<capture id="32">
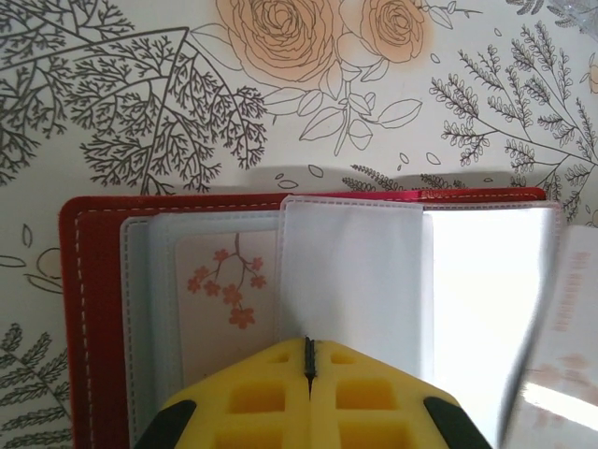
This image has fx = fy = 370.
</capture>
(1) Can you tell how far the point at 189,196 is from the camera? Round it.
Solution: approximately 10 cm
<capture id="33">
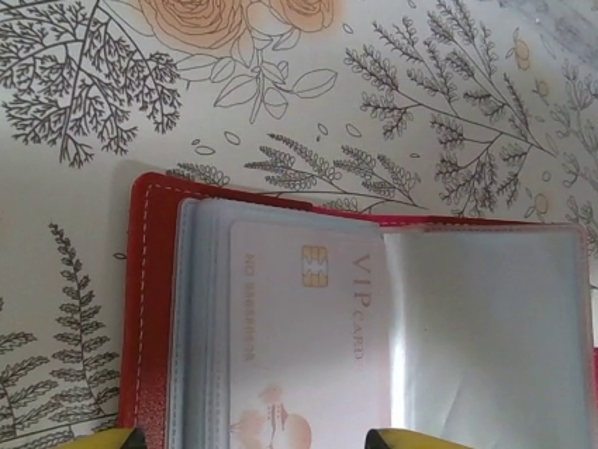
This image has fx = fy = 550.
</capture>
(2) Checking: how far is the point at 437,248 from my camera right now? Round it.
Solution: approximately 18 cm
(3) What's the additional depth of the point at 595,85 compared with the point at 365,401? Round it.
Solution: approximately 13 cm
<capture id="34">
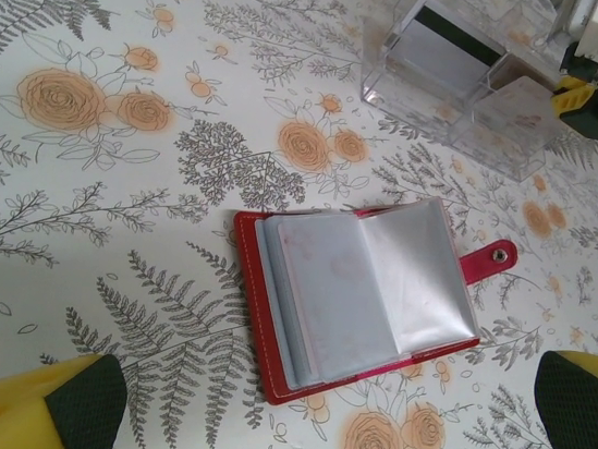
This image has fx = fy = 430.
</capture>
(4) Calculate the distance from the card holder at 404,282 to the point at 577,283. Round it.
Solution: approximately 24 cm
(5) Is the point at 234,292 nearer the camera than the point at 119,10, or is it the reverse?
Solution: the point at 234,292
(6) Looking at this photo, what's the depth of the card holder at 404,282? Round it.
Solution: approximately 27 cm
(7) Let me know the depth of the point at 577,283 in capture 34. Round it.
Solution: approximately 40 cm
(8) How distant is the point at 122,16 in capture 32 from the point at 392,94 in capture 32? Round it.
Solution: approximately 8 cm
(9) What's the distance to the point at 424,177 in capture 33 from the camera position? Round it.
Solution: approximately 21 cm
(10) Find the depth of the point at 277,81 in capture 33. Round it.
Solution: approximately 18 cm
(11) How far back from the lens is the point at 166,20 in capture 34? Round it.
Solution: approximately 29 cm
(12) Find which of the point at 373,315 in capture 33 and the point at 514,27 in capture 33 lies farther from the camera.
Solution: the point at 514,27 in capture 33
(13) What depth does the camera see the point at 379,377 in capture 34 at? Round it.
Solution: approximately 25 cm
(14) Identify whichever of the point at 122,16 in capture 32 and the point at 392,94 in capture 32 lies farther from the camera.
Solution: the point at 392,94 in capture 32
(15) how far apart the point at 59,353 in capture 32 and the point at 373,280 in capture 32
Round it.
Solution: approximately 8 cm
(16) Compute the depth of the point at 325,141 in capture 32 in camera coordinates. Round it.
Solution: approximately 11 cm
